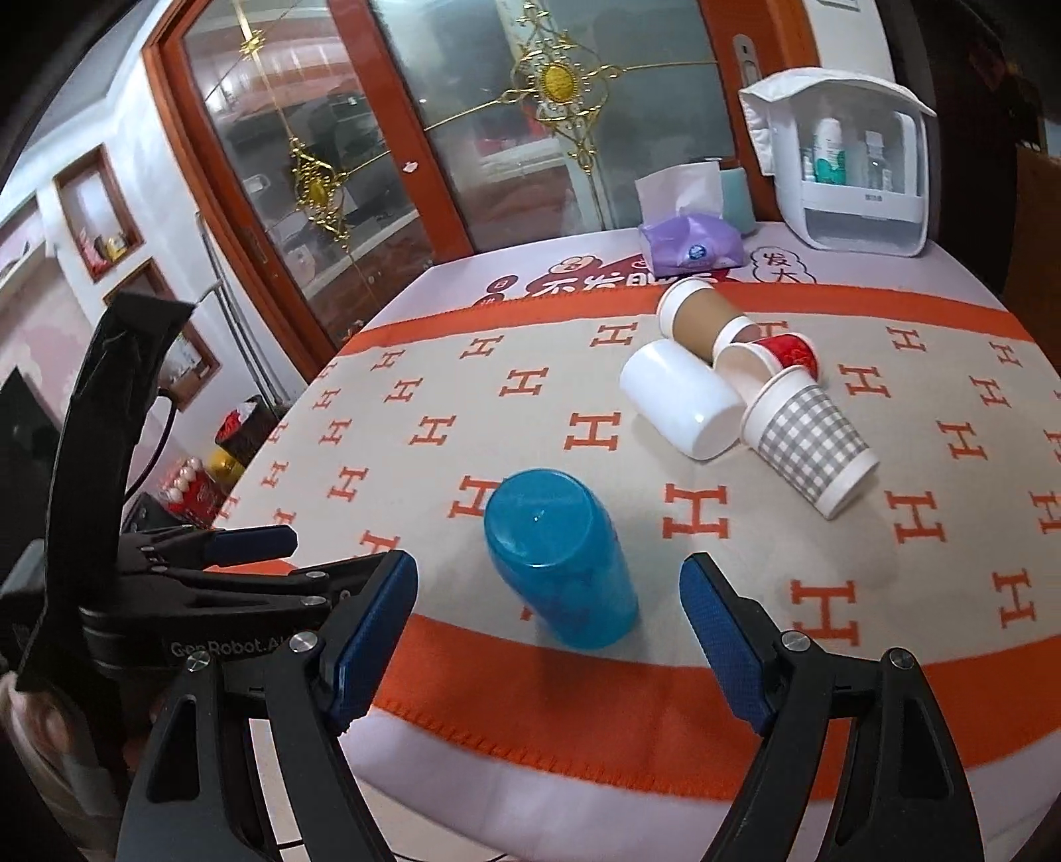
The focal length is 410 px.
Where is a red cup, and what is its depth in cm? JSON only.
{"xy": [794, 348], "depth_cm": 27.3}
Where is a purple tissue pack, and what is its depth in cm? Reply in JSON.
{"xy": [683, 243], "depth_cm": 49.0}
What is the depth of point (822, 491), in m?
0.21
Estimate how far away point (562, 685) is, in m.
0.22
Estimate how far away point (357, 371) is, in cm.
60.7
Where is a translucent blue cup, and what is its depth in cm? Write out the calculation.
Position in the image: (550, 534)
Edge pixels: (510, 585), (615, 533)
Span in pixels = √((615 − 510)² + (585 − 533)²) = 117 px
Real span ≈ 5.3 cm
Distance = focal length × real span / span in pixels = 410 × 5.3 / 117 = 18.6 cm
